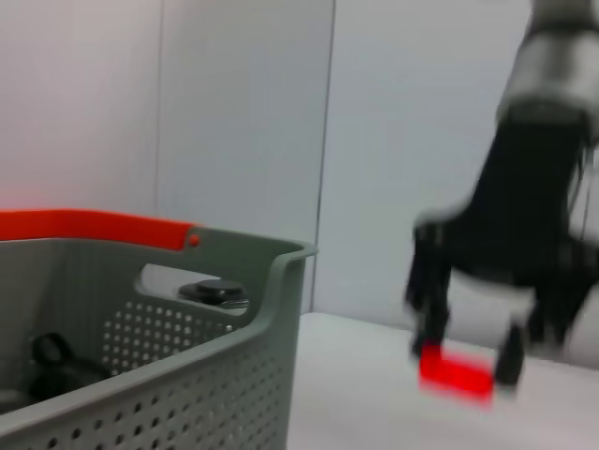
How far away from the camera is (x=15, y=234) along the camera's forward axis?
448 millimetres

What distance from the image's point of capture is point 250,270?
42.0 cm

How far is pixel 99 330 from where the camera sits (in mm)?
488

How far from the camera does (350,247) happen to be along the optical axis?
0.910 meters

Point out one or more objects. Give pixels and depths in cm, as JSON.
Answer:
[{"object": "bin", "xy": [207, 376], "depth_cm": 27.7}]

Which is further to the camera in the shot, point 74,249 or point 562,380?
point 562,380

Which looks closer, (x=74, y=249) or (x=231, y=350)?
(x=231, y=350)

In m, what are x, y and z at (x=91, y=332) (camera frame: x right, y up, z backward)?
(-0.172, -0.089, -0.488)

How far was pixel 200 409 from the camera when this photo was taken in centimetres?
27.7

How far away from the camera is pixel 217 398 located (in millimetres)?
290

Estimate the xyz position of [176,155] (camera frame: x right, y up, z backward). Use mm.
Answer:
(-125, 78, -611)

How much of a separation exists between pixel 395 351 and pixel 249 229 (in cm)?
25.6

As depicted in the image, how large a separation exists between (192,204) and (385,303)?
0.389 m

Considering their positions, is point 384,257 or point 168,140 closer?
point 168,140

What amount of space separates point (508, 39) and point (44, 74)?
0.605m

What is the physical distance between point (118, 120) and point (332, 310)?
516mm

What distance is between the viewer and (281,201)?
0.815 metres

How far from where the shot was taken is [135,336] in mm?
476
